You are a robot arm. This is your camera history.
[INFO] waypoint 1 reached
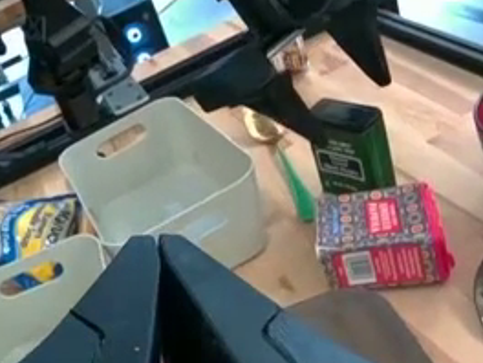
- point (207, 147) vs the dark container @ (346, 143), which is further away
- point (207, 147)
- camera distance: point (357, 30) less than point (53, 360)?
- no
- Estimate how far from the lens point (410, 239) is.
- 16.7 inches
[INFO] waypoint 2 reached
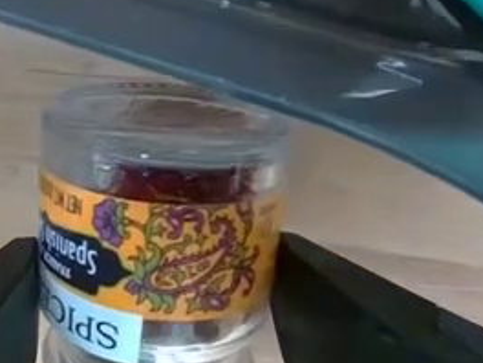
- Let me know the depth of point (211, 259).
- 3.3 inches
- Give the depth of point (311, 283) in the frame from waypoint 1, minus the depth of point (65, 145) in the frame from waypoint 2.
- 15.6 inches
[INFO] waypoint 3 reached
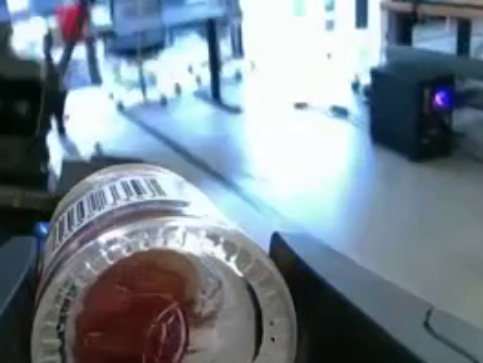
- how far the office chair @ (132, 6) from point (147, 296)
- 194.3 inches
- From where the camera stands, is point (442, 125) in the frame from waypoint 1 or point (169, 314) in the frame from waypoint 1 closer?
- point (169, 314) in the frame from waypoint 1
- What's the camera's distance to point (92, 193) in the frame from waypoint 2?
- 3.1 inches
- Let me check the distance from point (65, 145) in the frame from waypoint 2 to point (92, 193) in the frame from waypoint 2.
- 0.3 inches
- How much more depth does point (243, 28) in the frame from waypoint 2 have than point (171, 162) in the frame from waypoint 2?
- 0.8 inches
